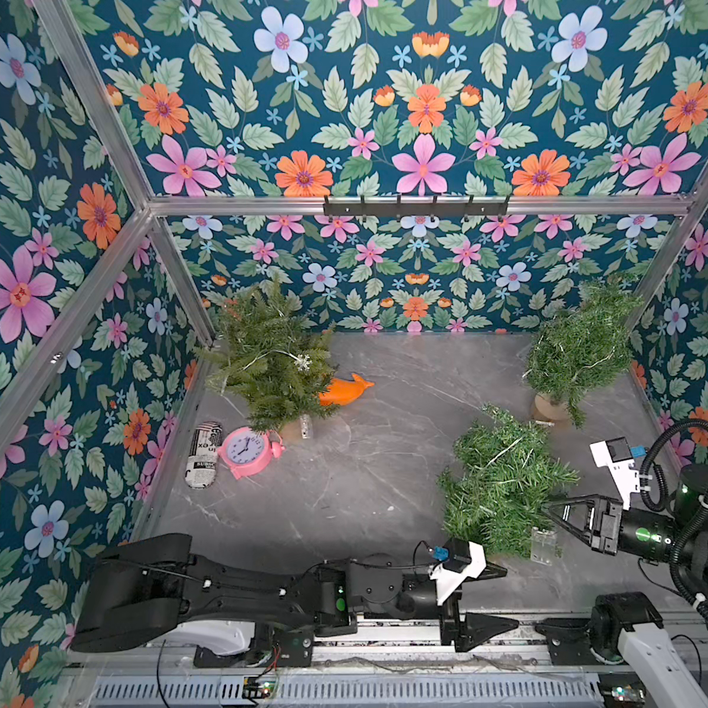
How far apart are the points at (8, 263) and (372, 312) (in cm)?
76.6
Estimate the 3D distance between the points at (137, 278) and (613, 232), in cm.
109.4
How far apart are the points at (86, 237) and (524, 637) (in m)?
1.075
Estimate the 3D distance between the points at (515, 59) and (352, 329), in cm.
73.1
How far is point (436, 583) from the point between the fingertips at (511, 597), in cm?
11.1
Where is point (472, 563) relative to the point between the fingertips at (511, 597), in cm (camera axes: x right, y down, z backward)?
-6.6, -7.8, 7.0
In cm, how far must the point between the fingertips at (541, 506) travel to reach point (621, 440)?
14.0
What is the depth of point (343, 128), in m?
0.836
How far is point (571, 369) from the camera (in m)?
0.827
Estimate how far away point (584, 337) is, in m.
0.809
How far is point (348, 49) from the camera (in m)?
0.734
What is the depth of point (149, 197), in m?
0.933
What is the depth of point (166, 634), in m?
0.431
